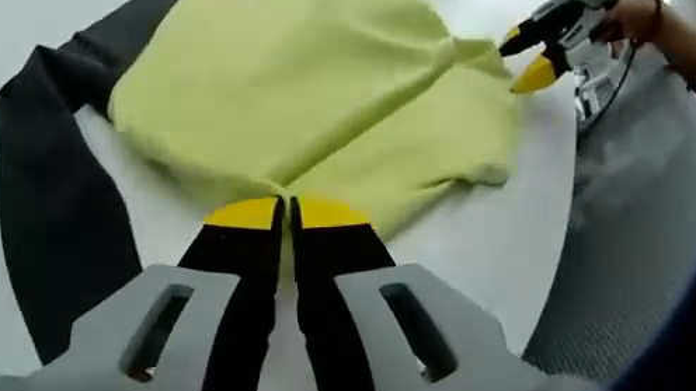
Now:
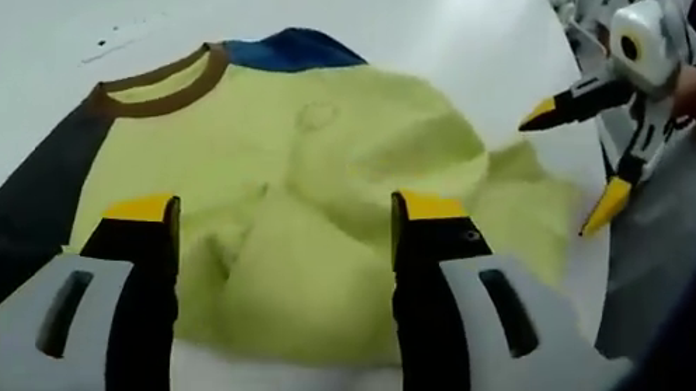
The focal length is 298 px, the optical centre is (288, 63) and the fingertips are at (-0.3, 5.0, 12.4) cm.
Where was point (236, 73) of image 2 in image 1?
out of view
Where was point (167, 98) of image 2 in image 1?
out of view
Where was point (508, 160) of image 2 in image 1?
[473, 52]
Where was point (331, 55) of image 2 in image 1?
out of view
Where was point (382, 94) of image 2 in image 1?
out of view
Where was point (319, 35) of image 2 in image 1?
out of view
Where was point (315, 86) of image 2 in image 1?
out of view
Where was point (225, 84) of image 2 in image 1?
out of view
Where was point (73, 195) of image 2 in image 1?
[150, 28]
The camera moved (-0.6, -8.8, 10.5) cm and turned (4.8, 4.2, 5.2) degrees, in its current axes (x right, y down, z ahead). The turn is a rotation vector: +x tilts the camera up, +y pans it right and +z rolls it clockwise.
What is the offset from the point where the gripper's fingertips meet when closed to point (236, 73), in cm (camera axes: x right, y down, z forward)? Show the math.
In image 1: out of view, so can't triangulate
Depth ≈ 27.1 cm
Right of the camera = (x − centre x) × depth / focal length = (236 − 288) × 27.1 / 298 = -4.7 cm
Down from the camera = (y − centre y) × depth / focal length = (73 − 63) × 27.1 / 298 = 0.9 cm
Offset = (right, down, depth) − fingertips = (-4.7, 0.9, 27.1) − (-0.3, 5.0, 12.4) = (-4.4, -4.1, 14.7) cm
Between the fingers? no
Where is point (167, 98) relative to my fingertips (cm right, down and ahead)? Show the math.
In image 1: out of view, so can't triangulate
Depth ≈ 23.3 cm
Right of the camera ≈ -10.1 cm
Down from the camera ≈ 2.9 cm
Offset = (right, down, depth) − fingertips = (-10.1, 2.9, 23.3) − (-0.3, 5.0, 12.4) = (-9.8, -2.1, 10.9) cm
Between the fingers? no
